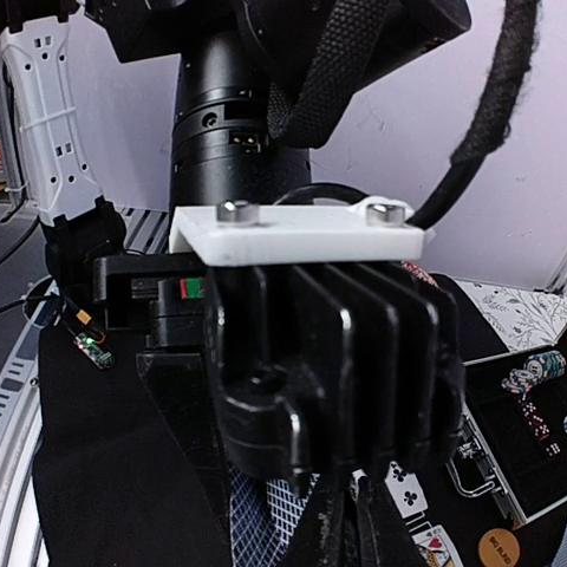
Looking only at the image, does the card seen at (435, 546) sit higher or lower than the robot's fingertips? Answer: lower
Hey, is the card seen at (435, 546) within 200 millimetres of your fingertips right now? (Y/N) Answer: N
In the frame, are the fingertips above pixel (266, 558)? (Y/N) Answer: Y
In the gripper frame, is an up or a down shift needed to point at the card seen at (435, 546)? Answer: down
